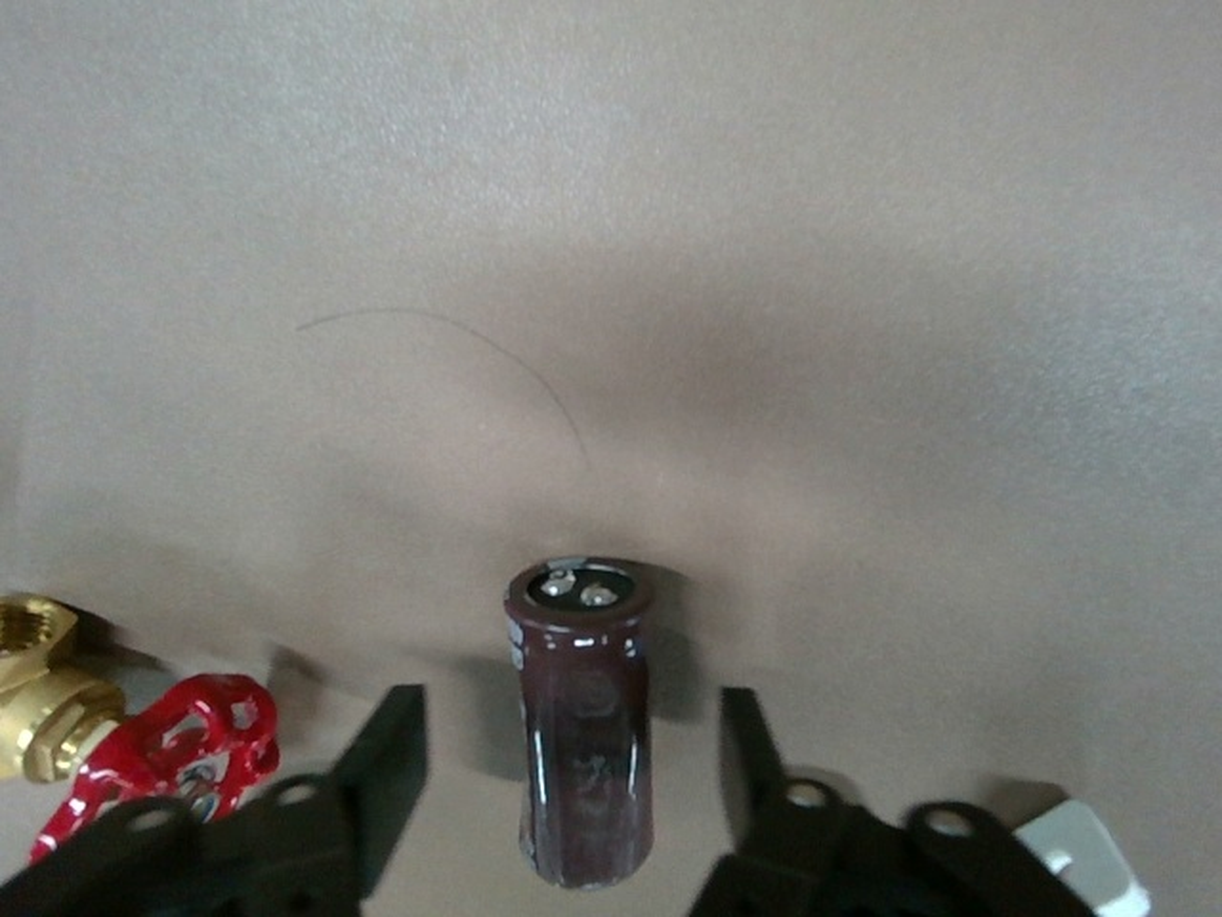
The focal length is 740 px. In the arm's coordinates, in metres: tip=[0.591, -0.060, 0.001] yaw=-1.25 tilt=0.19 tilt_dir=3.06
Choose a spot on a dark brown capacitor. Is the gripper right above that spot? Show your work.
Dark brown capacitor: pixel (583, 747)
Going straight down, the gripper lands at: (570, 746)
Gap right in the picture: about 0.006 m
Gap up in the picture: about 0.015 m
Picture right, in the arm's axes = (cos(yaw), sin(yaw)) = (cos(-1.25), sin(-1.25)) = (0.315, -0.949)
Picture up, in the arm's axes = (-sin(yaw), cos(yaw)) = (0.949, 0.315)
Move = gap right * picture right + gap up * picture up = 0.006 * (0.315, -0.949) + 0.015 * (0.949, 0.315) = (0.016, -0.001) m
Goal = tip + move = (0.591, -0.060) + (0.016, -0.001) = (0.607, -0.061) m
Length of the move = sqrt(0.016^2 + (-0.001)^2) = 0.016 m
Lined up (within 0.02 m)? 0.016 < 0.02, so yes
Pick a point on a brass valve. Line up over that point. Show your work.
Brass valve: pixel (48, 679)
Going straight down, the gripper lands at: (570, 746)
Gap right in the picture: about -0.113 m
Gap up in the picture: about 0.019 m
Picture right, in the arm's axes = (cos(yaw), sin(yaw)) = (cos(-1.25), sin(-1.25)) = (0.315, -0.949)
Picture up, in the arm's axes = (-sin(yaw), cos(yaw)) = (0.949, 0.315)
Move = gap right * picture right + gap up * picture up = -0.113 * (0.315, -0.949) + 0.019 * (0.949, 0.315) = (-0.018, 0.113) m
Goal = tip + move = (0.591, -0.060) + (-0.018, 0.113) = (0.573, 0.053) m
Length of the move = sqrt((-0.018)^2 + 0.113^2) = 0.114 m
Lined up already (within 0.02 m)? 0.114 >= 0.02, so no
